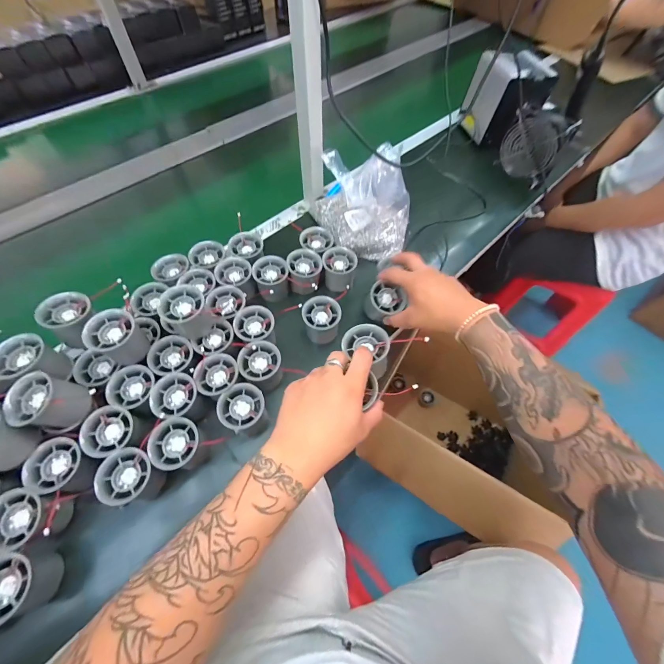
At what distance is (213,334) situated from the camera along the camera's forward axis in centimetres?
44.7

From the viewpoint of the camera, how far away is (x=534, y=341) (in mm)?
1213

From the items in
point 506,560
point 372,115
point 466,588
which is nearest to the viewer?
point 466,588

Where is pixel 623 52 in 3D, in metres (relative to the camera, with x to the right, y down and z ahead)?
(1.063, -1.018, 1.142)

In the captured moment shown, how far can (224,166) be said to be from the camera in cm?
120.6

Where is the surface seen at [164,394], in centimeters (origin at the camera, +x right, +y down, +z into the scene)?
(-21.1, 7.9, 39.7)

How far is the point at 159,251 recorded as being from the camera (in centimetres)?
113.7

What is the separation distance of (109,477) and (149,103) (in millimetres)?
1069

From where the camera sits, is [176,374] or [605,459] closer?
[605,459]

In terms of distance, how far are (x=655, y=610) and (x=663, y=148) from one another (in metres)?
0.928

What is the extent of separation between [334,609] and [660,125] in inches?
52.60

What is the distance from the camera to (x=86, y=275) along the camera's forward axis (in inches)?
36.66

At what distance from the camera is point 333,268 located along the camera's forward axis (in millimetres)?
512

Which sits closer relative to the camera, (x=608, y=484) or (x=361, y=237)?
(x=608, y=484)

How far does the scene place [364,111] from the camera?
6.410 feet

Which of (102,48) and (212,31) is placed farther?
(212,31)

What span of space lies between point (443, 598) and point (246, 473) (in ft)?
1.369

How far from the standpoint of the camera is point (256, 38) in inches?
43.44

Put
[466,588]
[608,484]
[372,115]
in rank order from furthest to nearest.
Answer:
1. [372,115]
2. [466,588]
3. [608,484]

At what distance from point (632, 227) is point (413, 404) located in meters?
0.833

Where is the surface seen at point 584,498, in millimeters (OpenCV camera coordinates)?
(235, 155, 293)

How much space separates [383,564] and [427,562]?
13.5 cm

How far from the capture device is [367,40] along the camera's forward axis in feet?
4.603
